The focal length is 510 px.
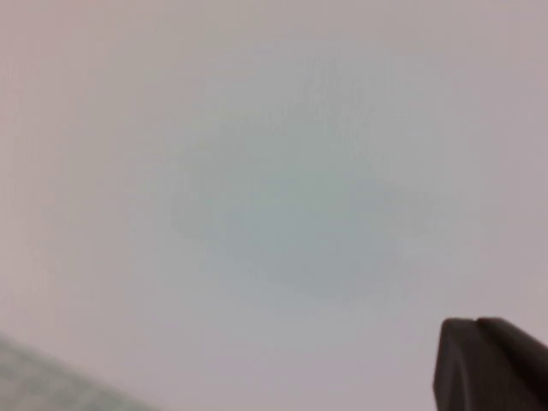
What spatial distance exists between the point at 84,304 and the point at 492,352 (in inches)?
19.59

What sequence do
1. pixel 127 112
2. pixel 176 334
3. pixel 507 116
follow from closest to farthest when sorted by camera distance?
pixel 507 116 < pixel 127 112 < pixel 176 334

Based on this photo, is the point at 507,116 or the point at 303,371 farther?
the point at 303,371

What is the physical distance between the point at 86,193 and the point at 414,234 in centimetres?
29.6

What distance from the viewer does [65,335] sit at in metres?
0.55

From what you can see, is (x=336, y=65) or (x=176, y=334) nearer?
(x=336, y=65)

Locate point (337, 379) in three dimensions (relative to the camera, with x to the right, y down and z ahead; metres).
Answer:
(0.067, 0.159, 0.487)

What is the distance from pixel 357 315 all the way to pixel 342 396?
8.8 cm

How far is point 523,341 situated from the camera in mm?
102

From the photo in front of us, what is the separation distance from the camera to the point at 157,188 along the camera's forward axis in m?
0.46

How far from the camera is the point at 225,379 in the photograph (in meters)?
0.53

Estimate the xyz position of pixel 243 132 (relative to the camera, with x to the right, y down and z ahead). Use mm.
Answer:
(-19, -66, 426)

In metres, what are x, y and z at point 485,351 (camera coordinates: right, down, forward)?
(0.041, 0.026, 0.097)

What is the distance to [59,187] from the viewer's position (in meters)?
0.48

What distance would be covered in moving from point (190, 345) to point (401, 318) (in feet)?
0.71

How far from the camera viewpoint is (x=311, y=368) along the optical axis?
0.49m

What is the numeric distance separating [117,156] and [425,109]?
26.3 cm

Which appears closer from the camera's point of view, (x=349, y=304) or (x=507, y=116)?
(x=507, y=116)

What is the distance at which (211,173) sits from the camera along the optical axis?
17.60 inches

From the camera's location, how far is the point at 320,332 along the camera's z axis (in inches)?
18.85

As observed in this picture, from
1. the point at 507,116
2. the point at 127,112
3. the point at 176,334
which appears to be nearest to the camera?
the point at 507,116

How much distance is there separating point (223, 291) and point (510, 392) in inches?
16.79

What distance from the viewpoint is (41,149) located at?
0.47 metres
